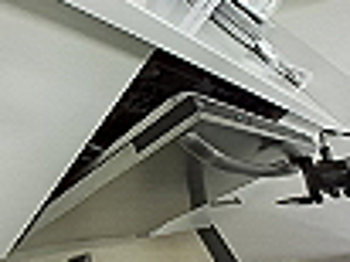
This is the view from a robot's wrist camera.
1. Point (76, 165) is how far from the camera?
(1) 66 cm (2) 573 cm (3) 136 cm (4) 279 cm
1
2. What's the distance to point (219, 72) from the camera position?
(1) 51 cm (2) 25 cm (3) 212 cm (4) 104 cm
1
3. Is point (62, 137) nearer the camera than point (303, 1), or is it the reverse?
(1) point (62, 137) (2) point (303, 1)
1
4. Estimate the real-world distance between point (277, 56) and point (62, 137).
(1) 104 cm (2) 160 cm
1
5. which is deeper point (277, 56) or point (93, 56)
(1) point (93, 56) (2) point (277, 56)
2
